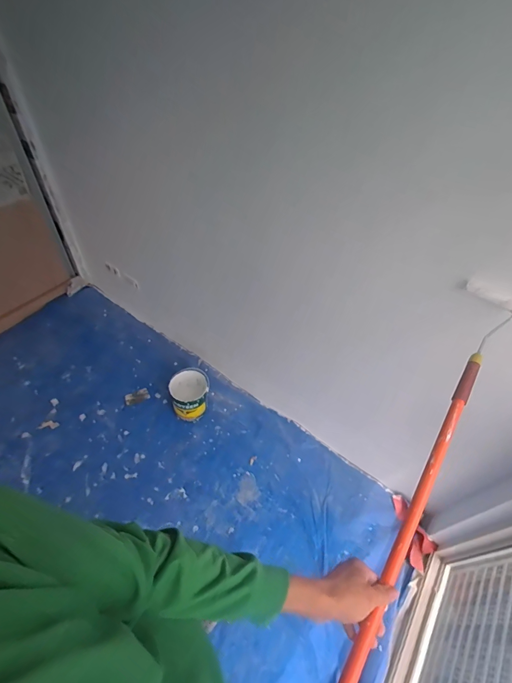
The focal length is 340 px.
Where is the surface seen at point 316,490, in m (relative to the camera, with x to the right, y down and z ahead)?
(0.260, 0.641, 1.458)

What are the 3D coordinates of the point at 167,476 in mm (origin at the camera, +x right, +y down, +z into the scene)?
(-375, 571, 1433)

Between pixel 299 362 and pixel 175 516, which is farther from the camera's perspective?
pixel 299 362

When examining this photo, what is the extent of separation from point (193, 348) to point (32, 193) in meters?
1.13

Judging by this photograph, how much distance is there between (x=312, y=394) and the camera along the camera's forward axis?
1.66 meters

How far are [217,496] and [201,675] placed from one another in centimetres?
105.6

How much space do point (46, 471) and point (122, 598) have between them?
1434mm

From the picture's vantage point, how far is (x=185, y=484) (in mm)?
1409

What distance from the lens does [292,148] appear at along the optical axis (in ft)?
5.22

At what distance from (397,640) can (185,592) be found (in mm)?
1201

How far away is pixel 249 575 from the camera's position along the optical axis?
0.40 m

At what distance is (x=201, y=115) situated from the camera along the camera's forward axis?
5.243 ft

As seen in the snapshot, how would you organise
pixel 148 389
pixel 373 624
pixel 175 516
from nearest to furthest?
pixel 373 624, pixel 175 516, pixel 148 389

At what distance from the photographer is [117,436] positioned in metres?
1.53

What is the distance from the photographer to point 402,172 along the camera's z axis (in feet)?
4.25

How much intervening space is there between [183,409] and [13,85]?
1.60m

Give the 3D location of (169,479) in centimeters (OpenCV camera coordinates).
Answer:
(-36.2, 57.9, 141.9)

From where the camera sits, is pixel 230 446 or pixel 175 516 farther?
pixel 230 446

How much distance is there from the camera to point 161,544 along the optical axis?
37.9cm

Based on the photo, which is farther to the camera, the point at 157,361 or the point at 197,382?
the point at 157,361

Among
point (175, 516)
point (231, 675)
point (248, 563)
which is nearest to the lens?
point (248, 563)

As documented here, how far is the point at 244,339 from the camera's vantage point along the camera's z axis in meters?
1.89

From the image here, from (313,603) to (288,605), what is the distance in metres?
0.03
